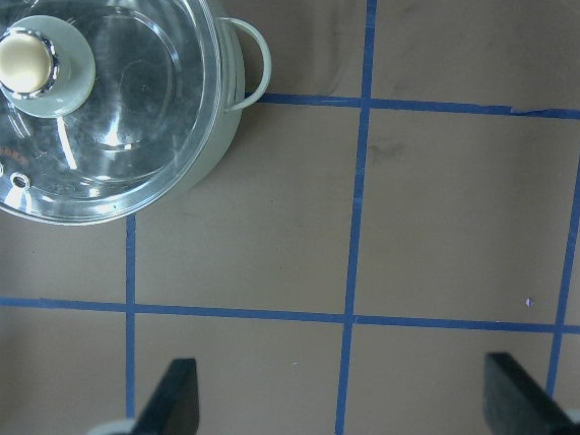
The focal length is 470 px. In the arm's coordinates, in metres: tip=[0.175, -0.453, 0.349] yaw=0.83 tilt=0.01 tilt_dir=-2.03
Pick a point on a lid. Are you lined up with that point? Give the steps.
Lid: at (128, 100)
Going straight down, the gripper lands at: (316, 214)
Error right in the image ≈ -0.158 m
Error up in the image ≈ 0.114 m
Image right, in the arm's axes = (cos(yaw), sin(yaw)) = (cos(0.83), sin(0.83)) = (0.675, 0.738)
Image up, in the arm's axes = (-sin(yaw), cos(yaw)) = (-0.738, 0.675)
Move = error right · image right + error up · image up = -0.158 · (0.675, 0.738) + 0.114 · (-0.738, 0.675) = (-0.191, -0.040) m
Target = tip + move = (0.175, -0.453) + (-0.191, -0.040) = (-0.016, -0.493) m
Distance to move = √((-0.191)² + (-0.040)²) = 0.195 m
Lined up (within 0.02 m)? 0.195 ≥ 0.02, so no
